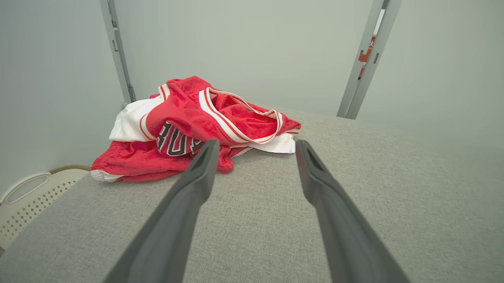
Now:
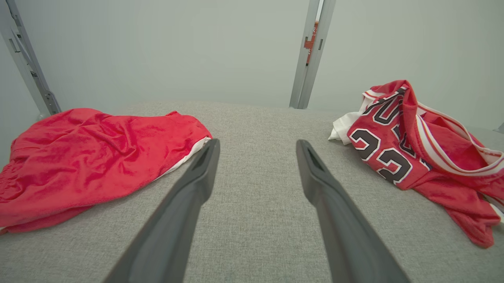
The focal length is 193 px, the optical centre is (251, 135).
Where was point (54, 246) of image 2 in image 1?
[156, 195]
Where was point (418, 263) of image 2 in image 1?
[460, 265]
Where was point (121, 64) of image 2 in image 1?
[189, 67]
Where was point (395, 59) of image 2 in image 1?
[457, 78]
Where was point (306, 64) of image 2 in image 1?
[358, 78]
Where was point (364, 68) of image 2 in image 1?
[421, 85]
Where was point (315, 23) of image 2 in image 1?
[373, 37]
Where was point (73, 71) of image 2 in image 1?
[150, 70]
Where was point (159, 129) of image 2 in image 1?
hidden
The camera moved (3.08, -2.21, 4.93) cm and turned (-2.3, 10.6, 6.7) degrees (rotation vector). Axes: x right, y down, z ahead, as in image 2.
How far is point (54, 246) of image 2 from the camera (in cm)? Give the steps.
Same point in image 1: (156, 195)
Lens distortion: too large to triangulate
Estimated depth ≈ 16.7 cm
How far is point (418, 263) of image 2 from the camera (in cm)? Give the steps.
Same point in image 1: (460, 265)
Lens distortion: too large to triangulate
Estimated depth ≈ 17.9 cm
